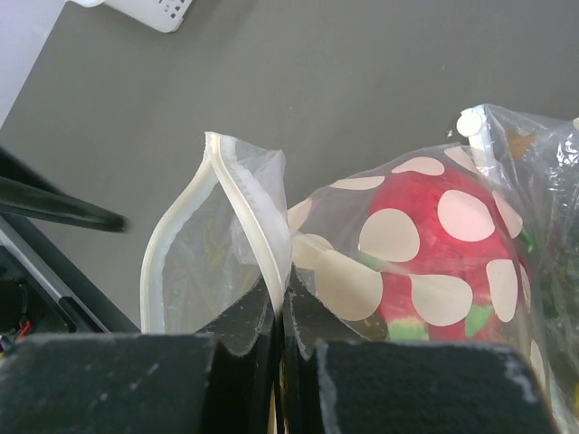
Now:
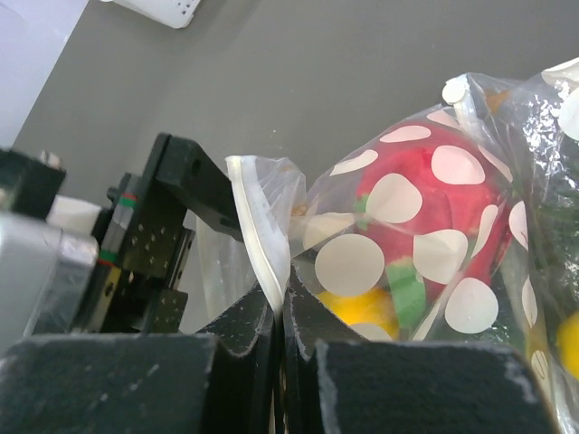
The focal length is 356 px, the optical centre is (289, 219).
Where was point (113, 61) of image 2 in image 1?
[97, 64]
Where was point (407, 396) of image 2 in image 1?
on the gripper
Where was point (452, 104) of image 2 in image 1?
[467, 137]
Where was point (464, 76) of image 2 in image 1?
[481, 107]
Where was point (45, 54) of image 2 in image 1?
[23, 52]
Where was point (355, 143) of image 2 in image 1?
[358, 168]
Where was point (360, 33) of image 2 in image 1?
[364, 47]
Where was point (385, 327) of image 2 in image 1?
hidden
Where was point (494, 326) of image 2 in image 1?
hidden
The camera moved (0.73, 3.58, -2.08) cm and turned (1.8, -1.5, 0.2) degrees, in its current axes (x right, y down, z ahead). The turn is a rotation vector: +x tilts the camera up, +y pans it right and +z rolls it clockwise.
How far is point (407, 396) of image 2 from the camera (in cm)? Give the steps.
Match in image 1: it moves with the camera, so can't triangulate
Estimated depth: about 3.0 cm
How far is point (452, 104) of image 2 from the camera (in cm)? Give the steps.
Match in image 1: (467, 137)
Lens distortion: small
Without the rotation = (467, 137) rotated by (-1.8, 1.5, -0.2) degrees = (477, 147)
Parallax in y = 147 - 104 = 43 px
Pixels from centre = 147 - 219 = -72 px
Depth = (focal length * move down - pixels from centre * move ahead) / parallax = (356 * 3.58 - (-72) * (-2.08)) / 43 = (1274.48 - 149.76) / 43 = 1124.72 / 43 = 26.2 cm
